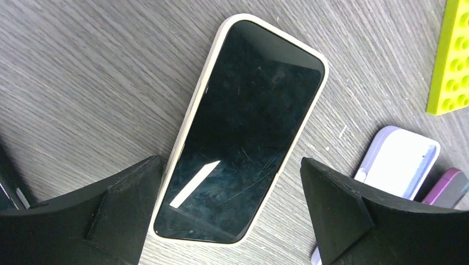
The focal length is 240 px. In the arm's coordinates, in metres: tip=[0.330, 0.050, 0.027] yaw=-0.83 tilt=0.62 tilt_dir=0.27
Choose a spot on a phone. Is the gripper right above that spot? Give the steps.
Phone: at (262, 79)
Spot straight below the gripper: (226, 158)
Gap right in the image ~ 0.023 m
Gap up in the image ~ 0.050 m
Image right, in the arm's axes = (cos(yaw), sin(yaw)) = (cos(-0.83), sin(-0.83)) = (0.675, -0.738)
Image up, in the arm's axes = (-sin(yaw), cos(yaw)) = (0.738, 0.675)
Move = gap right * image right + gap up * image up = 0.023 * (0.675, -0.738) + 0.050 * (0.738, 0.675) = (0.052, 0.017) m
Goal = tip + move = (0.330, 0.050) + (0.052, 0.017) = (0.382, 0.067) m
Length of the move = sqrt(0.052**2 + 0.017**2) = 0.055 m
Lined up (within 0.02 m)? 0.055 >= 0.02, so no
